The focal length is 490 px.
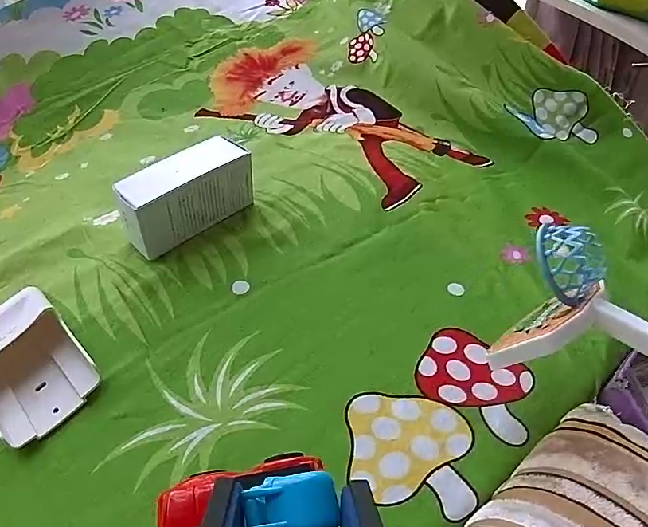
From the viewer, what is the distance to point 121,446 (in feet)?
0.686

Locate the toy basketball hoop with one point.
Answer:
(568, 291)

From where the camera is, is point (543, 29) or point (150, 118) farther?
point (543, 29)

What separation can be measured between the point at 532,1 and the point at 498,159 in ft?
2.263

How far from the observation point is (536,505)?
158 mm

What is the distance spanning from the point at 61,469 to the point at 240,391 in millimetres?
100

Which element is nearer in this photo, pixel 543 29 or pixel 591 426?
pixel 591 426

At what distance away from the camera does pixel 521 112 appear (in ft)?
1.323

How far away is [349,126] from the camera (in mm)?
407

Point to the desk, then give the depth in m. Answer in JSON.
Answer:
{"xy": [218, 323], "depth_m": 0.261}

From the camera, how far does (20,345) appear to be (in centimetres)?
22.7

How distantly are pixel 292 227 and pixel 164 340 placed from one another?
11.0 centimetres

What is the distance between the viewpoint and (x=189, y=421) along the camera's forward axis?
0.720ft

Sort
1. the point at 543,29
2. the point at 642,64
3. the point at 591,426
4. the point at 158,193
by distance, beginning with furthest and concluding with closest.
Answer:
1. the point at 642,64
2. the point at 543,29
3. the point at 158,193
4. the point at 591,426

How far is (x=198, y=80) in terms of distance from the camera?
0.451 metres

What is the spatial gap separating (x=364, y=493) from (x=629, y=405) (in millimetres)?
191

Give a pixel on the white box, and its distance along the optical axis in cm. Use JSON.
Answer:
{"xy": [186, 195], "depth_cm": 28.6}

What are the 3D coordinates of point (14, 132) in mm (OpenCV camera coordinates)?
(-296, -144, 404)

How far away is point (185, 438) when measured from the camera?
21.3 cm

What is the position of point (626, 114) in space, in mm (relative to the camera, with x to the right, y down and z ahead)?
(278, -152, 381)
